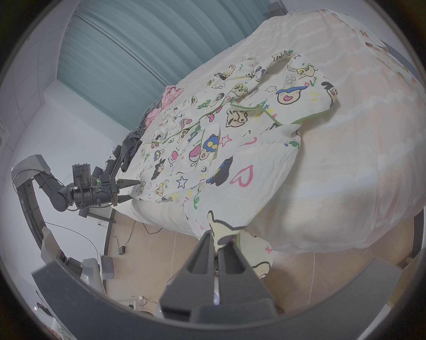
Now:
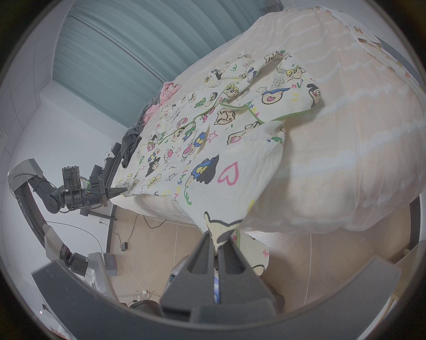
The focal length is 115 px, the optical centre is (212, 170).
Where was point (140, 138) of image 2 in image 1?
[140, 142]
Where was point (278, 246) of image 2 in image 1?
[280, 259]
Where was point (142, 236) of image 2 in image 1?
[140, 241]
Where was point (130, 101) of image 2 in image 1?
[133, 104]
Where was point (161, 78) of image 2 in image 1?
[164, 81]
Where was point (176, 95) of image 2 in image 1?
[178, 99]
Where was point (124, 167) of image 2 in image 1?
[124, 171]
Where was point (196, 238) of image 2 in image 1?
[195, 247]
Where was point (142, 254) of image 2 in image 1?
[139, 259]
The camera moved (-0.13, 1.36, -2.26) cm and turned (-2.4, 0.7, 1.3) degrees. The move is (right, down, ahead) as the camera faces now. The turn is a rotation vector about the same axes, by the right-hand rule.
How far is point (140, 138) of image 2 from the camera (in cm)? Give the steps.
Same point in image 1: (140, 142)
Lens distortion: too large to triangulate
Depth by eye ≈ 66.7 cm
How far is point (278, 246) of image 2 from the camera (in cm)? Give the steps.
Same point in image 1: (280, 259)
Lens distortion: too large to triangulate
Depth by eye ≈ 39.6 cm
